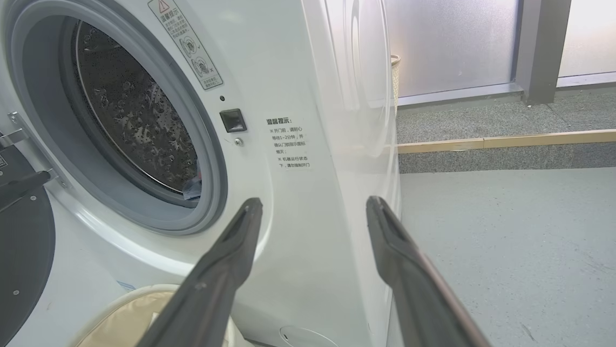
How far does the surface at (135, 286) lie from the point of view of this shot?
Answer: 56.2 centimetres
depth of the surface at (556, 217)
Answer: 59.5 centimetres
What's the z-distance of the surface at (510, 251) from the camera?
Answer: 56.1 centimetres
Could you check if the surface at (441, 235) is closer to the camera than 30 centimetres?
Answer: no
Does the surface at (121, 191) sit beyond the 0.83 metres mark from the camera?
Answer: no
